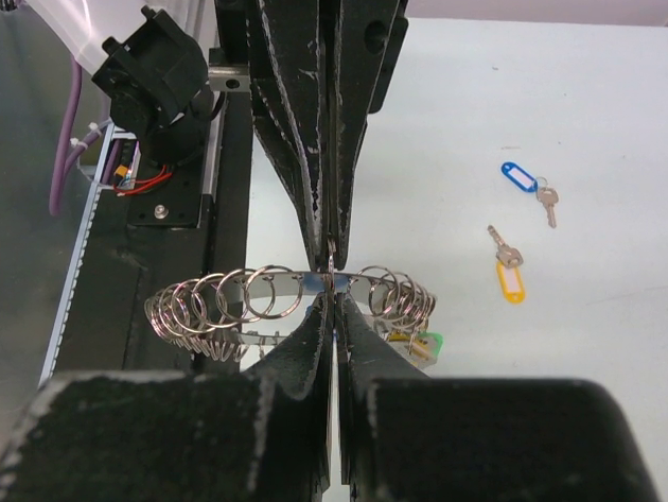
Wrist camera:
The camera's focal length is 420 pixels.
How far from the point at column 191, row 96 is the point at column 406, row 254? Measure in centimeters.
roughly 26 cm
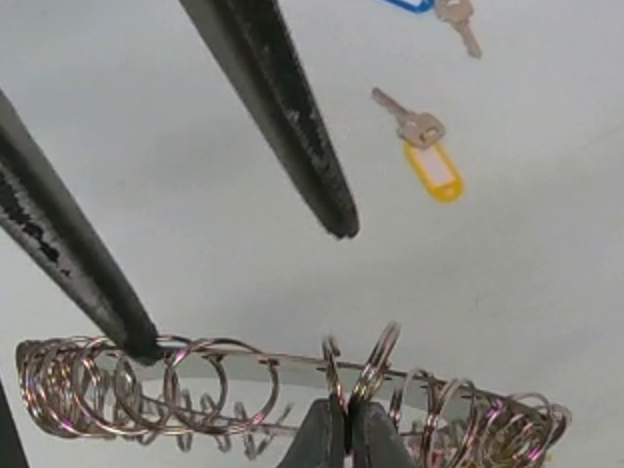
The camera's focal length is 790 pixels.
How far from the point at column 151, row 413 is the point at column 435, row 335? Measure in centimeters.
roughly 27 cm
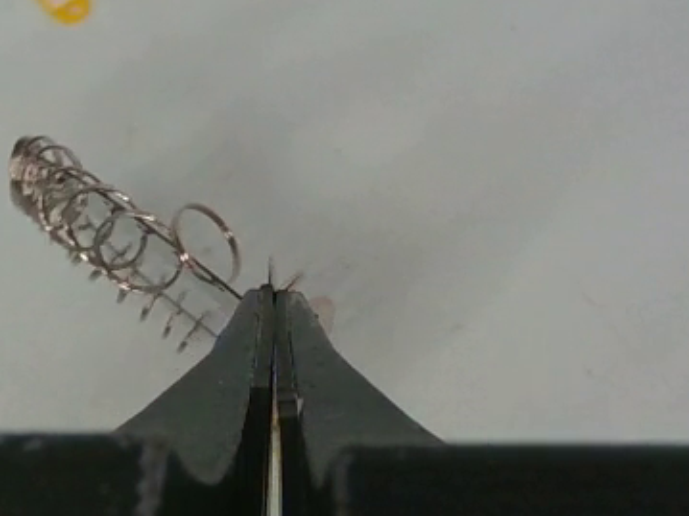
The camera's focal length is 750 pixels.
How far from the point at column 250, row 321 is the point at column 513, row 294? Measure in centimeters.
roughly 30 cm
